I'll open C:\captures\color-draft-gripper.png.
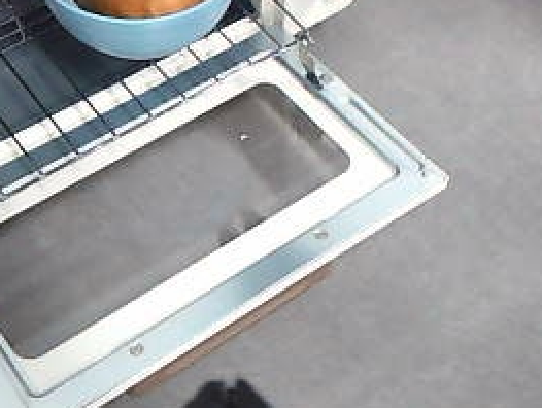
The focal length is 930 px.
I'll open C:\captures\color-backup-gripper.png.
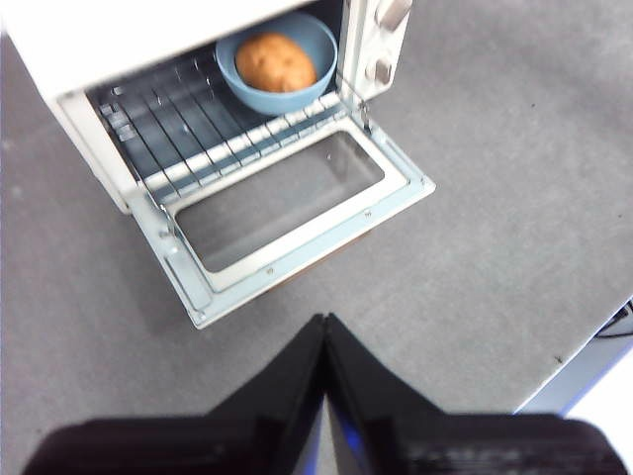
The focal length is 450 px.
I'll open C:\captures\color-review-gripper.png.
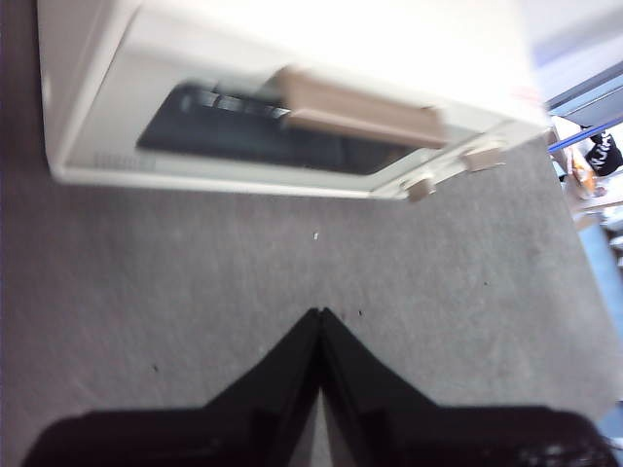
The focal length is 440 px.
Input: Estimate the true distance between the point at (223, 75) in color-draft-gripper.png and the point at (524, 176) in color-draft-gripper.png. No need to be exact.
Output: My estimate is 20 cm.
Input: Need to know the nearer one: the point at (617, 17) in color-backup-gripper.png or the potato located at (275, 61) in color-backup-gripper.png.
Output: The potato located at (275, 61) in color-backup-gripper.png is closer to the camera.
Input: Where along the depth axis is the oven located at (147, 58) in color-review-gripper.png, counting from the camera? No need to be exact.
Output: The depth is 20 cm.
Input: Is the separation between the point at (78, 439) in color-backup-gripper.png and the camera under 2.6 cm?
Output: no
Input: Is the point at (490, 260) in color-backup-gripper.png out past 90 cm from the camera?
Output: no
